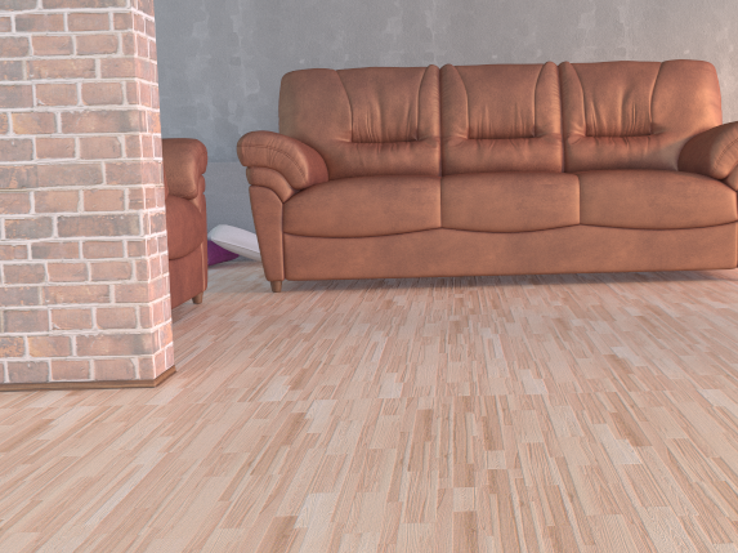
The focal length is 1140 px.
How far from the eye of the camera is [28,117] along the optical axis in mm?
2735

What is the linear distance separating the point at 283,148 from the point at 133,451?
8.48 ft

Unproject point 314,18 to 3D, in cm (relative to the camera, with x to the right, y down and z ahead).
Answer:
(-29, -140, 628)

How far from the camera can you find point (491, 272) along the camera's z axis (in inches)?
181

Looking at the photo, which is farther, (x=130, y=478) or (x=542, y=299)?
(x=542, y=299)

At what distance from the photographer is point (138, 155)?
8.95 feet

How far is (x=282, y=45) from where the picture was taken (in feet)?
20.7

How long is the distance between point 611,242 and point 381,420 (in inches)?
97.0

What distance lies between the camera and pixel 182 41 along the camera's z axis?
6.34 meters

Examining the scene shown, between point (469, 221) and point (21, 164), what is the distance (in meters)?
2.19

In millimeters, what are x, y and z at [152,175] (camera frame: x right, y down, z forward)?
(-520, -242, 2823)

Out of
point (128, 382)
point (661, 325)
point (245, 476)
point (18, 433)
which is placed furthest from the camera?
point (661, 325)

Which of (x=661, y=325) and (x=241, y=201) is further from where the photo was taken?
(x=241, y=201)

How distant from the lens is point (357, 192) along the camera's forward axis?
4.60 m

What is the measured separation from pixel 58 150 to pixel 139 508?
120 cm

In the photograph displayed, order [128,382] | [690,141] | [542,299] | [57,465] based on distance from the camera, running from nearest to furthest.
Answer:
[57,465] → [128,382] → [542,299] → [690,141]

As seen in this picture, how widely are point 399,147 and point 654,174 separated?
4.00 feet

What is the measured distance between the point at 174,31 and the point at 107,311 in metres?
3.86

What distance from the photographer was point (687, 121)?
5152mm

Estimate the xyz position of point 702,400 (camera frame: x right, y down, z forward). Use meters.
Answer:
(0.71, 0.26, 2.38)

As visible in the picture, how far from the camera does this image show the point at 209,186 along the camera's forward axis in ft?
20.5

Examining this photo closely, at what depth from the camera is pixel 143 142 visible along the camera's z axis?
9.03 feet

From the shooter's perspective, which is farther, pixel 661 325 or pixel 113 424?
pixel 661 325
